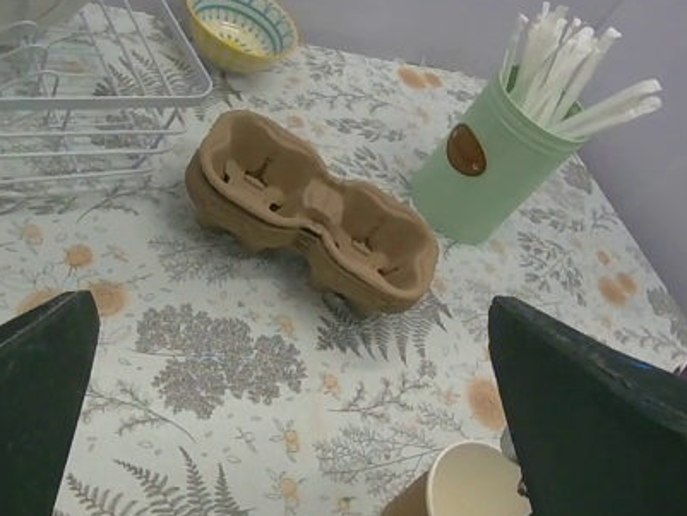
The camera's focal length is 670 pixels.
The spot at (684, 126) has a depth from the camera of 88 cm.
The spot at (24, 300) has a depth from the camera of 44 cm.
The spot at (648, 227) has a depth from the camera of 92 cm.
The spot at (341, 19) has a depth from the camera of 82 cm.
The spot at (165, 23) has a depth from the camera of 69 cm.
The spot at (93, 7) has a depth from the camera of 65 cm.
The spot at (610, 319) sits 76 cm from the camera.
